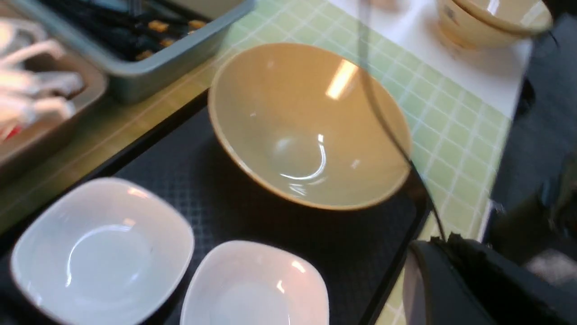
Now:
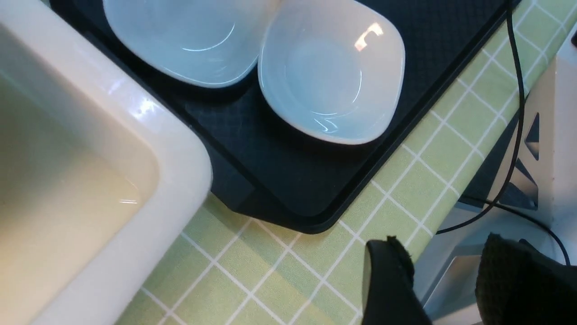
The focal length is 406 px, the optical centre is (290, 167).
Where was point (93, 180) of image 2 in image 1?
out of view
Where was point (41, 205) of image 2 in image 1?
out of view
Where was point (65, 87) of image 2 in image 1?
out of view
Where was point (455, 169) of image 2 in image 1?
out of view
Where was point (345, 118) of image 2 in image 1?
out of view
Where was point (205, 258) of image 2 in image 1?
out of view
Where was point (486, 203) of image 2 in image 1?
out of view
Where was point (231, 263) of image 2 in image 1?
out of view
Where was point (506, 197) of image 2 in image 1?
out of view
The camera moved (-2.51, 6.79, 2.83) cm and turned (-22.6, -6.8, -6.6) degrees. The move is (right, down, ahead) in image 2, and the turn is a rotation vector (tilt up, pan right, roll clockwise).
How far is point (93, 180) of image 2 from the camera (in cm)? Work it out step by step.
Same point in image 1: out of view, so can't triangulate
Depth ≈ 31.0 cm
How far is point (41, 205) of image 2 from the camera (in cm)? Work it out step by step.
Same point in image 1: out of view, so can't triangulate
Depth ≈ 30.0 cm
